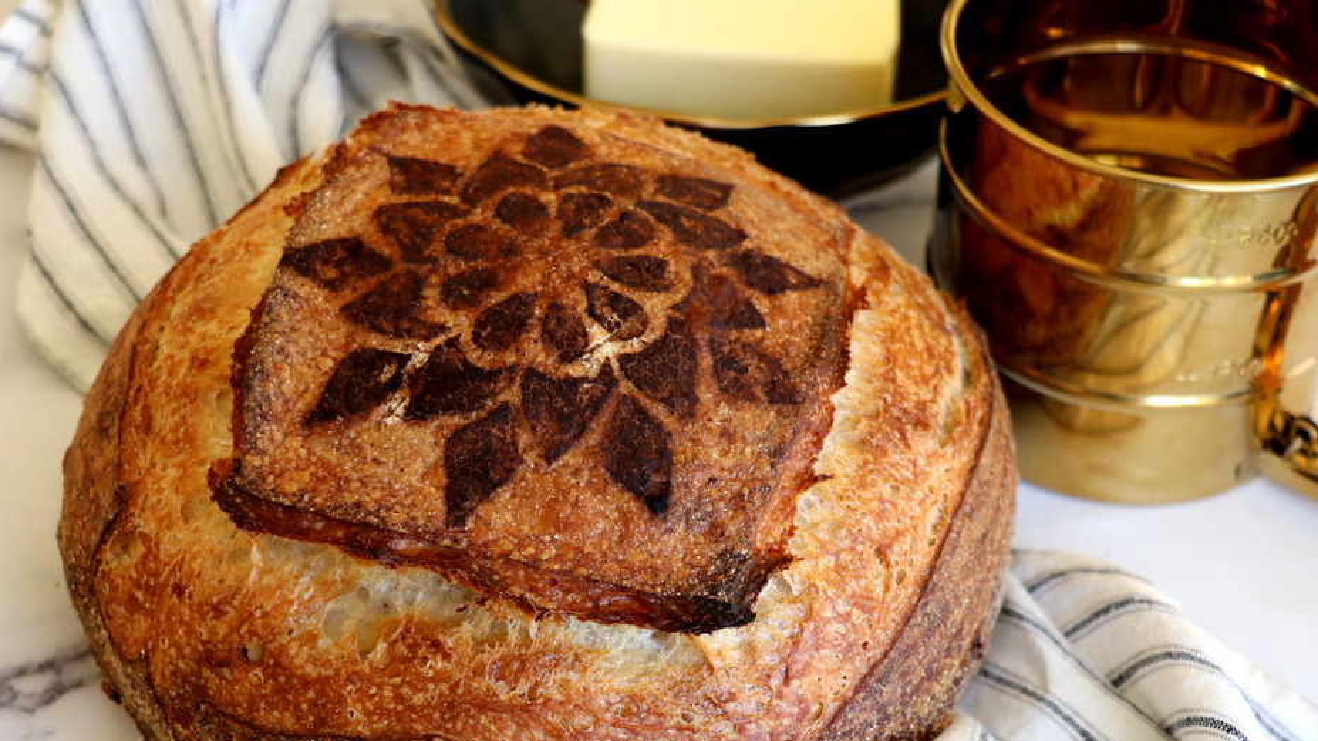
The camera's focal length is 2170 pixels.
Please report the distance between the lens and the bread loaf at pixel (539, 515). Say it as you would aloud.
Forty-seven centimetres
Which has more distance from the camera: the surface at (174, 316) or the surface at (1193, 563)?
The surface at (1193, 563)
How far is the surface at (174, 316) located from the bread loaf at pixel (539, 515)? Say it as you would aloud.
Twelve centimetres
What's the distance between the surface at (371, 462) and the surface at (1193, 563)? Say it as you would aloud.
Twenty-six centimetres
Where along the depth axis is the surface at (371, 462), counting from the camera? Say it as you would aloud.
Forty-eight centimetres
Along the viewing direction, how far away is the surface at (331, 376)? Say it as you would aloud.
Forty-nine centimetres
